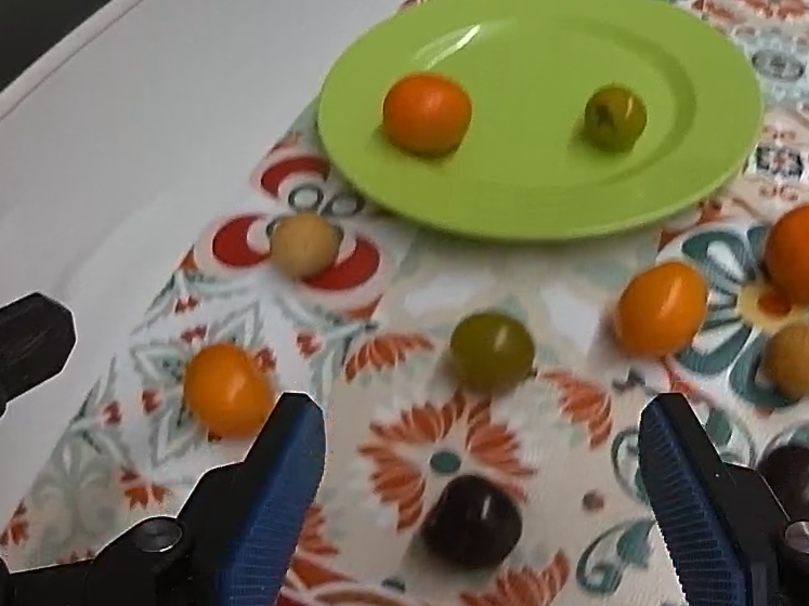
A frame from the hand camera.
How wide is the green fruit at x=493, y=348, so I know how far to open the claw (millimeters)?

roughly 26 millimeters

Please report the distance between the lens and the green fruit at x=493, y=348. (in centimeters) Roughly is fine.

21 centimeters or so.

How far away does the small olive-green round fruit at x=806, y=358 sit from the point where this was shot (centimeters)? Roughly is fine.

Looks like 20 centimeters.

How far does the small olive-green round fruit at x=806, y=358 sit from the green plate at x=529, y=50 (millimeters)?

It's about 235 millimeters.

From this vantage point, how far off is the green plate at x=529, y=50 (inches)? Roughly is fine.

Roughly 14 inches.

